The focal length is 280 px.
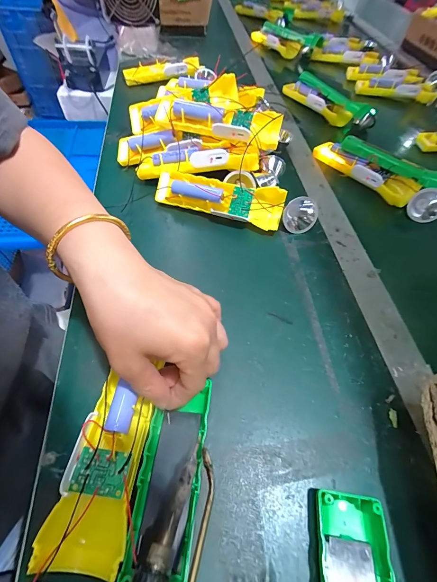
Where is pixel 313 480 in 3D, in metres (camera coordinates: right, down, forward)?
(0.072, 0.144, 0.211)

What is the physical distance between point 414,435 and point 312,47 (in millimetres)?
857

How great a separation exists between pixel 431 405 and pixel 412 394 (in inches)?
2.57

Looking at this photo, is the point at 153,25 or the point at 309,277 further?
the point at 153,25

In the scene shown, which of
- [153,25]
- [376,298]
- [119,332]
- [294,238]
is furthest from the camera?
[153,25]

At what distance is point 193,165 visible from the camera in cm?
36.3

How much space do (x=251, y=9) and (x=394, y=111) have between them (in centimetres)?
56.6

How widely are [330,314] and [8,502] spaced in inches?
13.42

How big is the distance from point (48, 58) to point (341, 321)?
6.589 feet

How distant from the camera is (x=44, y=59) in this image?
1469 mm

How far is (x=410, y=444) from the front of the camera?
0.748ft

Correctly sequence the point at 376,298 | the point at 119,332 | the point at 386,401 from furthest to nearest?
1. the point at 376,298
2. the point at 386,401
3. the point at 119,332

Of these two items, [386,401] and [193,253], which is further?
[193,253]

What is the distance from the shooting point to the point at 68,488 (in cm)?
17.9

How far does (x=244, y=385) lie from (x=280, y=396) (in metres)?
0.03

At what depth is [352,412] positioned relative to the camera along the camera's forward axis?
241 millimetres

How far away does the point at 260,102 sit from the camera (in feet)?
1.31

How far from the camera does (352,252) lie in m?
0.34

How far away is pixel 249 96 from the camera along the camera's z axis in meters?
0.41

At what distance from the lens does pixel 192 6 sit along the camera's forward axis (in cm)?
69.8

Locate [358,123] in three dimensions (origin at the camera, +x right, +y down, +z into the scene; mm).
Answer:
(260, -313, 517)

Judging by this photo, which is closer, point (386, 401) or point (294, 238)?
point (386, 401)

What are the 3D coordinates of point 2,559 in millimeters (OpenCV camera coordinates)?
(-178, 223, 229)
